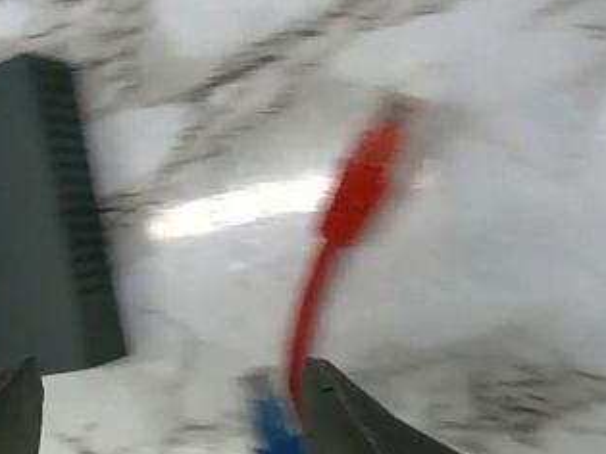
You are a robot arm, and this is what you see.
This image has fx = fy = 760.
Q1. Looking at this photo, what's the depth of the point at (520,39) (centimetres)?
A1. 20.0

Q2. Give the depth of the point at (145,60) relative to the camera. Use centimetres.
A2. 23.8

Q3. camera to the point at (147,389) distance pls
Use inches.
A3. 9.5

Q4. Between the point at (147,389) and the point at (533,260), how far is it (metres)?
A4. 0.125

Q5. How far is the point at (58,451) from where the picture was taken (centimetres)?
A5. 25.5

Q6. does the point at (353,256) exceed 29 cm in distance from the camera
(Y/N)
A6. N.

